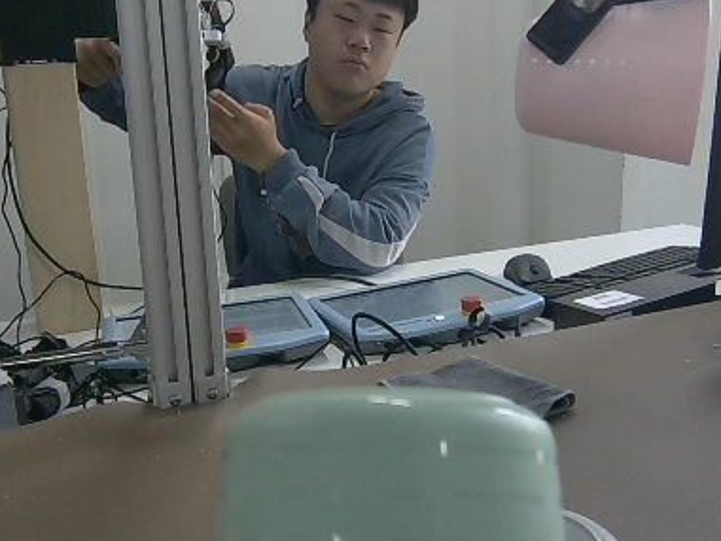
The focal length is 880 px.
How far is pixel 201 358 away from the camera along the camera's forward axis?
75.2 cm

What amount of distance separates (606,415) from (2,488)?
472 mm

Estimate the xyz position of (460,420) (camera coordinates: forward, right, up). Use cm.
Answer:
(11.6, 1.3, -2.0)

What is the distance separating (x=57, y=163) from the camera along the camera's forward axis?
4.101 feet

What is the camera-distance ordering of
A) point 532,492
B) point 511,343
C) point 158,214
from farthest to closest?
point 511,343, point 158,214, point 532,492

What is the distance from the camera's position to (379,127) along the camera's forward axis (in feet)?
5.056

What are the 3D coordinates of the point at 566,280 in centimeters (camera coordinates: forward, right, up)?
(141.3, 32.6, -1.7)

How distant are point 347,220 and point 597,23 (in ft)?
3.327

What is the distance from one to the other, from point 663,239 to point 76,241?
110.1cm

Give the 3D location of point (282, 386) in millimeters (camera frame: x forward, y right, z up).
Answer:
(785, -70, -104)

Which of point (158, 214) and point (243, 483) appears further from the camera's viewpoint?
point (158, 214)

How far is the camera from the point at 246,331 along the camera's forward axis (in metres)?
1.178

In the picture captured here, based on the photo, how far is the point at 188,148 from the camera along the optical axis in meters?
0.710

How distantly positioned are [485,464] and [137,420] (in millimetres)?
660

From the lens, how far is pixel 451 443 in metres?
0.113

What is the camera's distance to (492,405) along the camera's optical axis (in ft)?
0.393

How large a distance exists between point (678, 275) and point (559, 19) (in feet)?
3.040

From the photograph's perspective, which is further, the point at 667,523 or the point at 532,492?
the point at 667,523

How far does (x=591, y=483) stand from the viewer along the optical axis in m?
0.621

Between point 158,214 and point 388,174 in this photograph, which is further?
point 388,174

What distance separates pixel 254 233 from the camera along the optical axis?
5.176 ft

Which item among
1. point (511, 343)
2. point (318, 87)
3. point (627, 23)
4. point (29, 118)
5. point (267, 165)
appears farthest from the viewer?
point (318, 87)

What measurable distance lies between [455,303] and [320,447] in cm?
117.4
